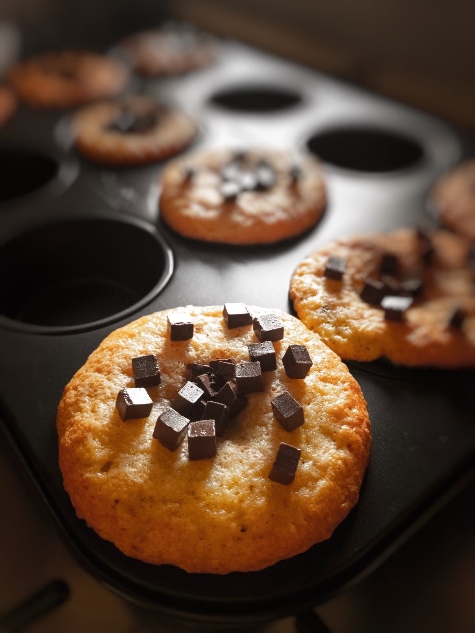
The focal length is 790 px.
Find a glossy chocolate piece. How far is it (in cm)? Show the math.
Position in the image: (170, 428)
Opposite edges: (168, 449), (173, 409)
Size in the image = √((173 − 168)² + (449 − 409)²) = 40 px
Real size ≈ 1.1 cm
Distance = focal length × real size / size in the image = 790 × 1.1 / 40 = 21.7 cm
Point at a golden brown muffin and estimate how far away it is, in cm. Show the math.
Position in the image: (240, 468)
Opposite edges: (60, 442), (367, 460)
Size in the image = √((367 − 60)² + (460 − 442)²) = 308 px
Real size ≈ 8.7 cm
Distance = focal length × real size / size in the image = 790 × 8.7 / 308 = 22.3 cm
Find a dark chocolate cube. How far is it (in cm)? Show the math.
Position in the image: (287, 411)
Opposite edges: (278, 393), (296, 428)
Size in the image = √((296 − 278)² + (428 − 393)²) = 39 px
Real size ≈ 1.1 cm
Distance = focal length × real size / size in the image = 790 × 1.1 / 39 = 22.3 cm
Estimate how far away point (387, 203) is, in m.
0.326
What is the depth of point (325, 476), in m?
0.223
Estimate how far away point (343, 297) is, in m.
0.269
